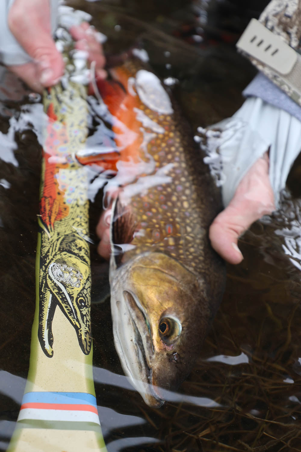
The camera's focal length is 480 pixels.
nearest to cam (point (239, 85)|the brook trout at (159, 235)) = brook trout at (159, 235)
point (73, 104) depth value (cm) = 54.6
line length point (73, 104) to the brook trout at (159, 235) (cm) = 19.0
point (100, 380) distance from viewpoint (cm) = 38.7
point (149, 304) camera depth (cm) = 42.5
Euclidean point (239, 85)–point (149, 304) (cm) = 37.6
